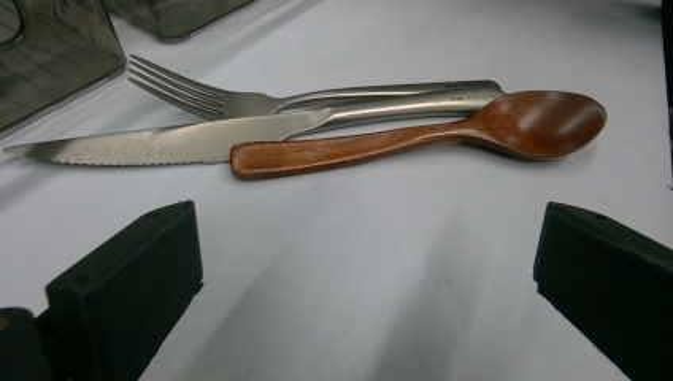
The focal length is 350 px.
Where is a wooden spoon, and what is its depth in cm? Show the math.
Pixel: (535, 124)
Edge pixels: (234, 146), (605, 120)
Span in the image = √((605 - 234)² + (146 - 120)²) = 372 px
Real span ≈ 17.8 cm
Distance from the camera = focal length · real span / span in the image = 350 · 17.8 / 372 = 16.7 cm
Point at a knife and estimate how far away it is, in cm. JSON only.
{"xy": [189, 143], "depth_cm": 14.6}
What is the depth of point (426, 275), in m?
0.128
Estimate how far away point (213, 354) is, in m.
0.104
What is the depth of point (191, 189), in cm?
13.7
